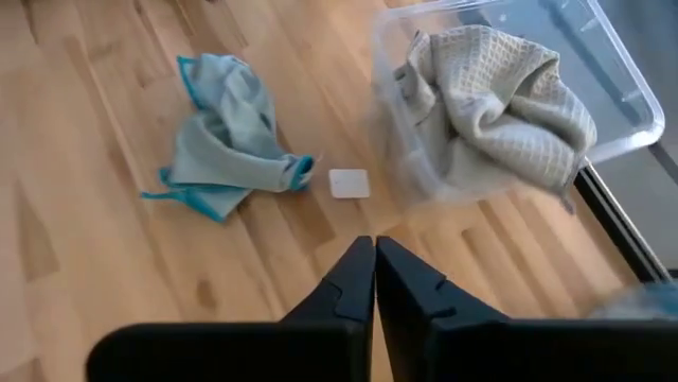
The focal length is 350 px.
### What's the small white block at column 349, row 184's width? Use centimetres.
About 4.8 cm.

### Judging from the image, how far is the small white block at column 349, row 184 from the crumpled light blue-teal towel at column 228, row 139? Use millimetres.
About 150 mm.

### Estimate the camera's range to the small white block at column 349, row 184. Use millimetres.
About 416 mm.

